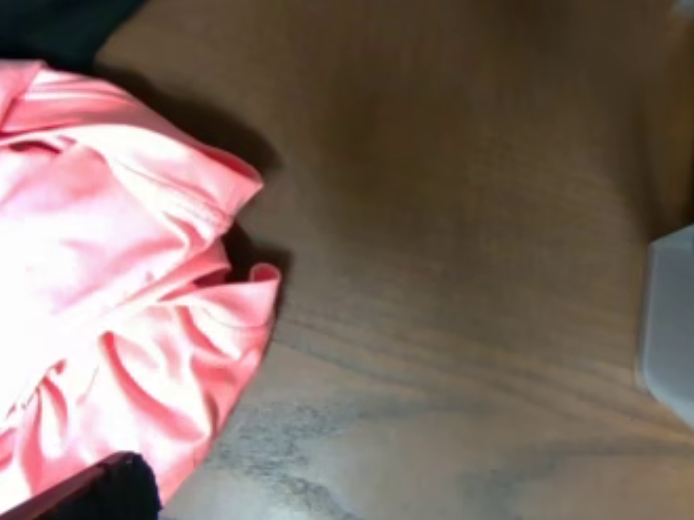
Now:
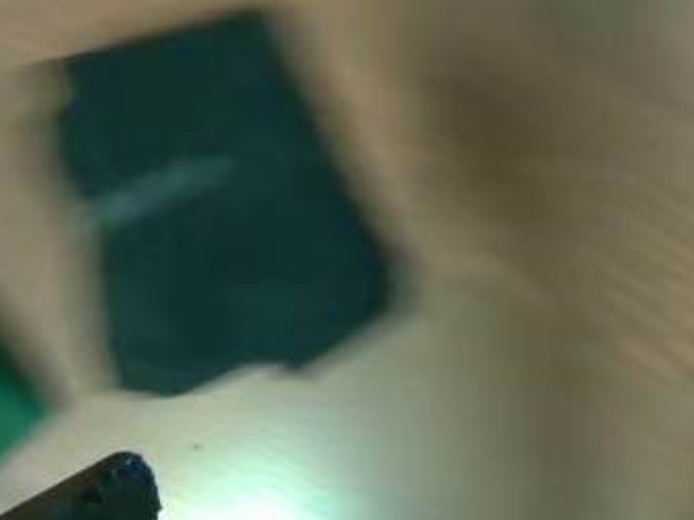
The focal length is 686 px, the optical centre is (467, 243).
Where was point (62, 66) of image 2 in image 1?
out of view
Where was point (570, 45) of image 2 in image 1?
out of view
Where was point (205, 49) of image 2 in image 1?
out of view
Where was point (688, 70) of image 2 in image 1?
out of view
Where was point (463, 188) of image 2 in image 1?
out of view
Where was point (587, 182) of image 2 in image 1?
out of view
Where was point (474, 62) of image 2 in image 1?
out of view
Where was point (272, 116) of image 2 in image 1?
out of view
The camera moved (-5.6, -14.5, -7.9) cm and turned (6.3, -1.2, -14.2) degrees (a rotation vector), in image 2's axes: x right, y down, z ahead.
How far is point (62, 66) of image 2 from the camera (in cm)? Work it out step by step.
Match in image 1: out of view, so can't triangulate
Depth by eye ≈ 36.1 cm
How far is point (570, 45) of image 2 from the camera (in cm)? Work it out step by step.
Match in image 1: out of view, so can't triangulate
Depth by eye ≈ 40.0 cm
